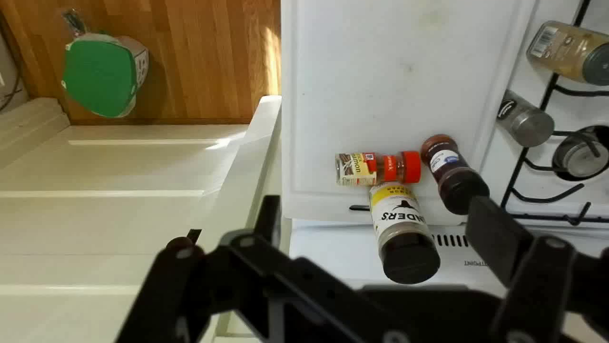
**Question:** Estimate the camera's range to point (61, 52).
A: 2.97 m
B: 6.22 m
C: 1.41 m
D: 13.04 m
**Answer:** C: 1.41 m

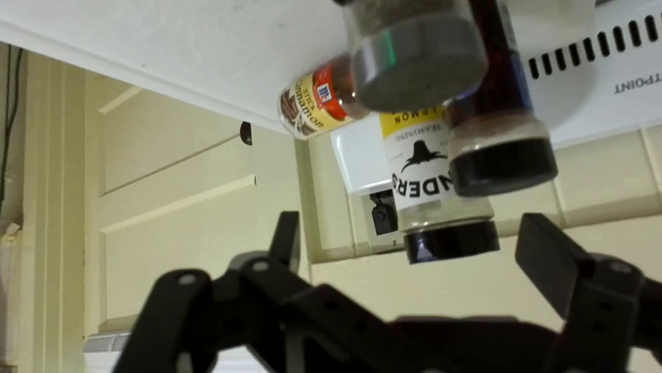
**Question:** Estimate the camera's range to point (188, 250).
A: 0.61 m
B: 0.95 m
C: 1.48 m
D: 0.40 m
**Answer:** B: 0.95 m

